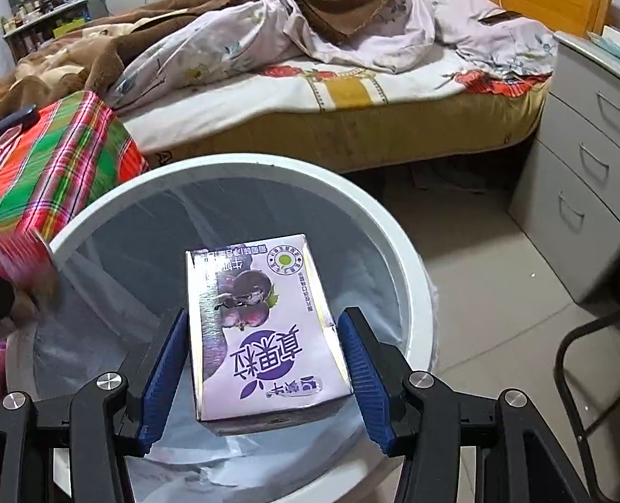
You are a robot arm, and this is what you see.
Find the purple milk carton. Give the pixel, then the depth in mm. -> (x=263, y=329), 110 millimetres
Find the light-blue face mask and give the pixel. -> light-blue face mask not visible
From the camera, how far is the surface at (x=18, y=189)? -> 237 millimetres
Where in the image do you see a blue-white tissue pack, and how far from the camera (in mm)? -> not in the image
